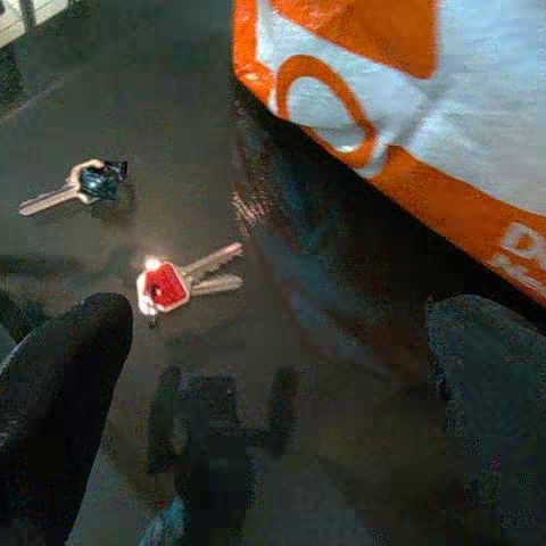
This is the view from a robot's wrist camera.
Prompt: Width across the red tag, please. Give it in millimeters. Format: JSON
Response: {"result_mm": 14}

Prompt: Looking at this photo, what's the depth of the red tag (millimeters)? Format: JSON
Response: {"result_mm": 187}

